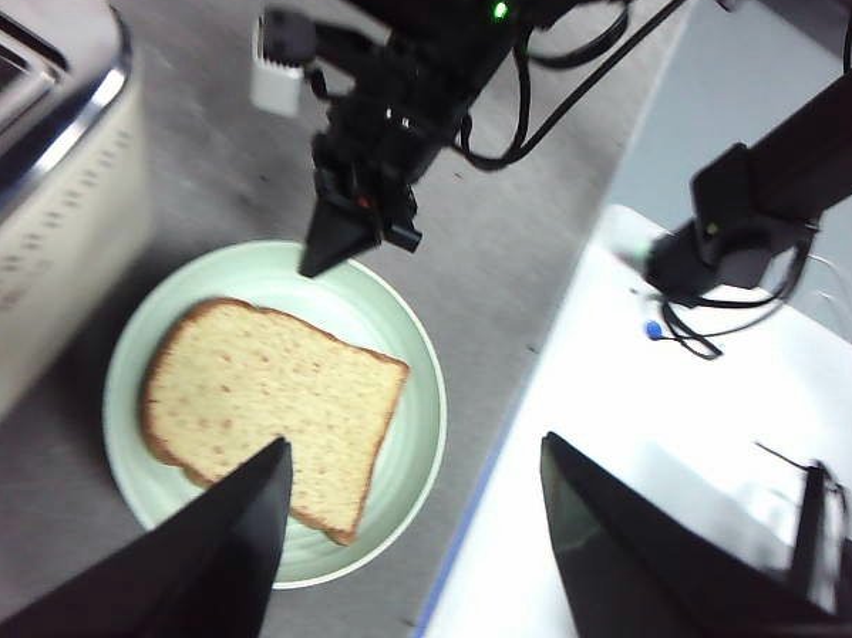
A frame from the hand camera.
Question: How far do the fingertips need to slide left or right to match up with the bread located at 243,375 in cm?
Answer: Something like 11 cm left.

Question: How far forward until the jaws are level with the plate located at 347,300 in cm?
Answer: The plate: 34 cm.

Question: Sideways distance, fingertips to the plate in cm?
Answer: Looks like 5 cm left.

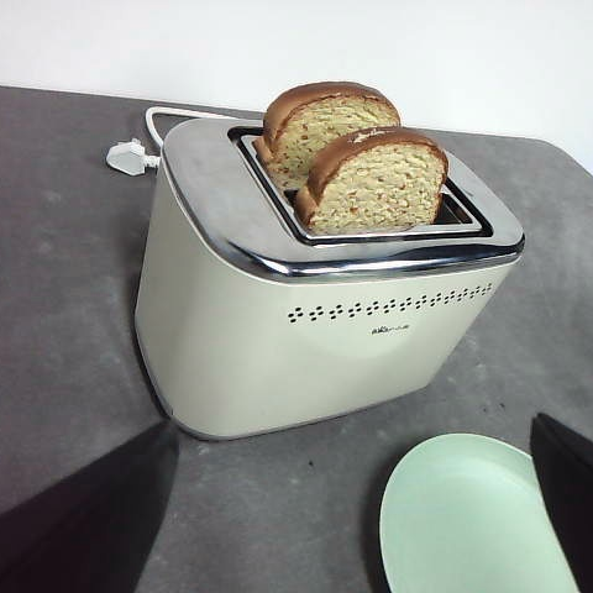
Question: How far do the fingertips need to slide left or right to match up with the toaster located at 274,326 in cm?
Answer: Something like 5 cm left.

Question: How far forward until the jaws are level with the bread located at 313,114 in cm?
Answer: The bread located at 313,114: 27 cm.

Question: Sideways distance, fingertips to the plate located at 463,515 in cm?
Answer: Looks like 8 cm right.

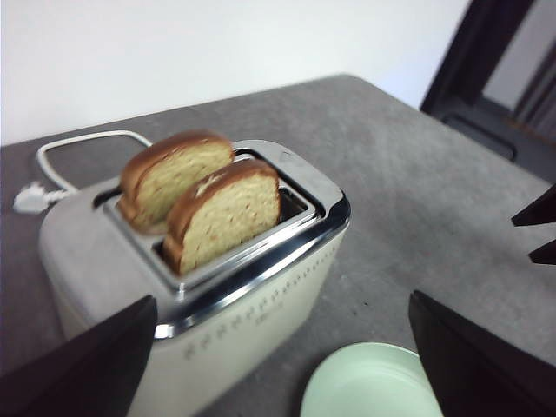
Question: How far do the fingertips need to slide left or right to match up with the bread located at 232,204 in cm?
Answer: Something like 4 cm left.

Question: How far forward until the jaws are level with the plate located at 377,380 in cm?
Answer: The plate: 24 cm.

Question: Sideways distance, fingertips to the toaster in cm?
Answer: Looks like 4 cm left.

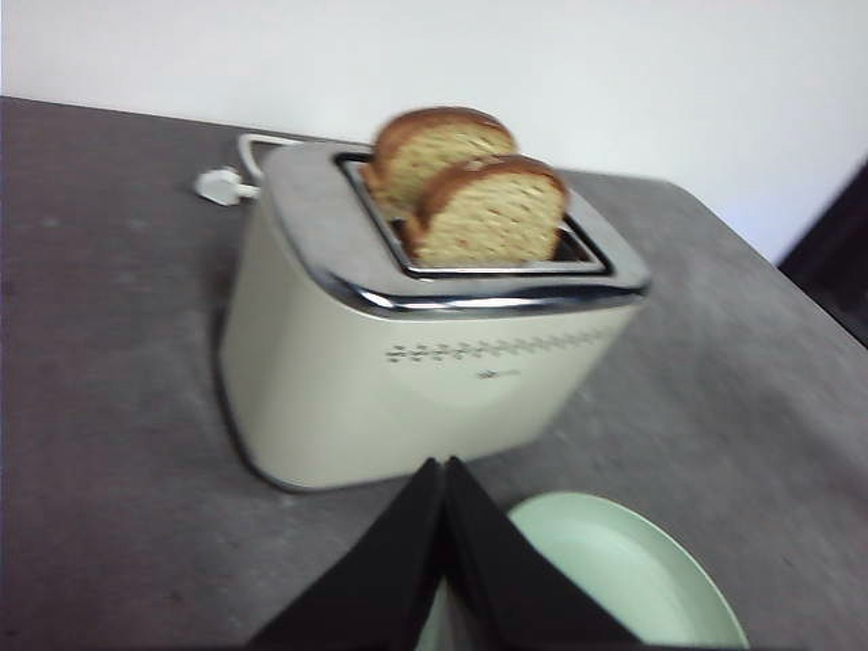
Question: How far do the fingertips need to slide left or right to match up with the plate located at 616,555 in cm?
Answer: Something like 13 cm right.

Question: How far forward until the jaws are level with the toaster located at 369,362 in cm?
Answer: The toaster: 19 cm.

Question: Sideways distance, fingertips to the toaster in cm?
Answer: Looks like 4 cm left.

